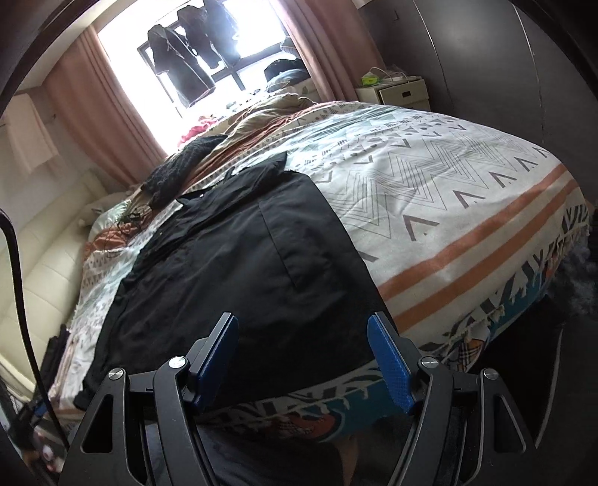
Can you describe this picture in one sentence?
A black garment is spread out on a bed with a patterned cover, with two blue-tipped gripper fingers in the foreground and a bright window behind.
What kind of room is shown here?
A bedroom
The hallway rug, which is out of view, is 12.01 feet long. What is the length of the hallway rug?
12.01 feet
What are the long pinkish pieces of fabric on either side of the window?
Curtains
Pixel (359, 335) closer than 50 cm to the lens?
Yes
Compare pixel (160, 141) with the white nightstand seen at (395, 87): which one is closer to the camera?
The white nightstand seen at (395, 87)
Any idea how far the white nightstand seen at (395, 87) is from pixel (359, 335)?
161.9 cm
